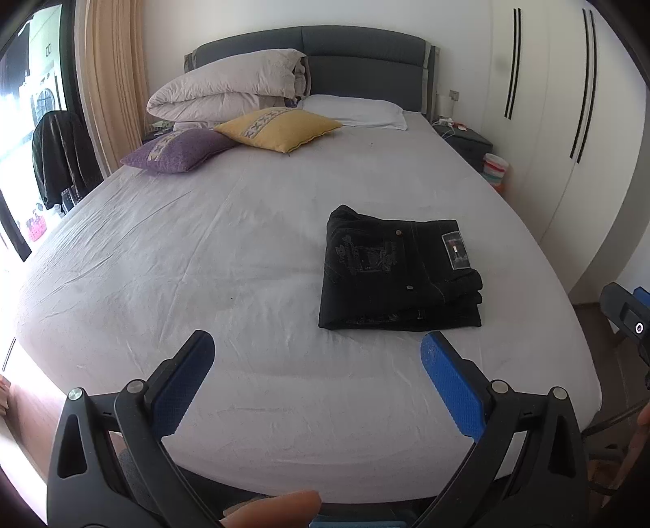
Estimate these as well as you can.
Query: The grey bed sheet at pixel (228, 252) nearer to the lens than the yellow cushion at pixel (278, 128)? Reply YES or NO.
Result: YES
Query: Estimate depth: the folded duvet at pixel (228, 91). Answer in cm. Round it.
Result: about 117 cm
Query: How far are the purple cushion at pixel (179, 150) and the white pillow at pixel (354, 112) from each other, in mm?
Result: about 1059 mm
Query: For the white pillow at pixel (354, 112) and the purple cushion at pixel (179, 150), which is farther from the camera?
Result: the white pillow
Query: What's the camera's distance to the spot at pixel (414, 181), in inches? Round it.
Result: about 26 in
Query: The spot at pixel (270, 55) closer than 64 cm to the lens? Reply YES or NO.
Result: NO
